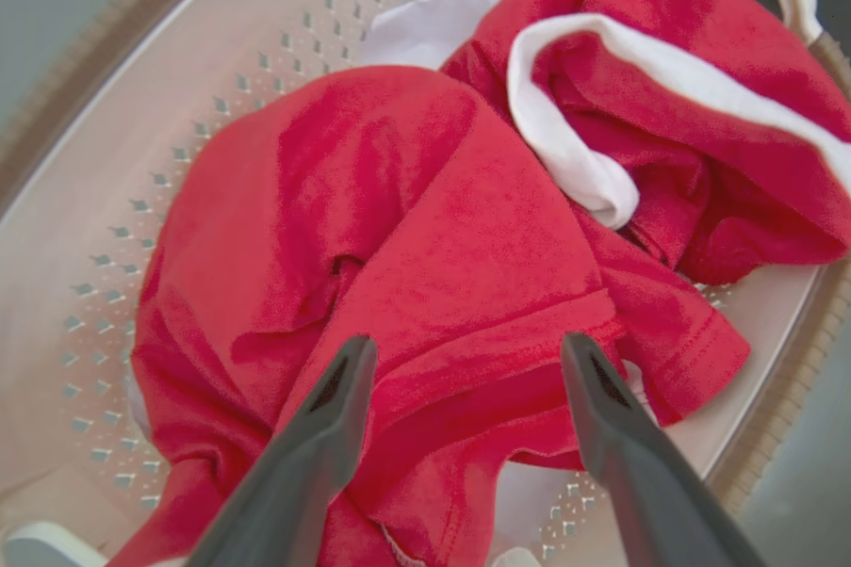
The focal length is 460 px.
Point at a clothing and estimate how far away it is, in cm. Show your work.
Position in the image: (373, 218)
Endpoints: (125, 546), (768, 15)
Size in pixels = sqrt((768 - 125)^2 + (546 - 15)^2) = 834 px
Physical size: about 26.4 cm
Depth = focal length * physical size / size in pixels = 460 * 26.4 / 834 = 14.6 cm
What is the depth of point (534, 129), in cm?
15.4
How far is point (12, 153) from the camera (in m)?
0.133
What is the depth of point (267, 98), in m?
0.204
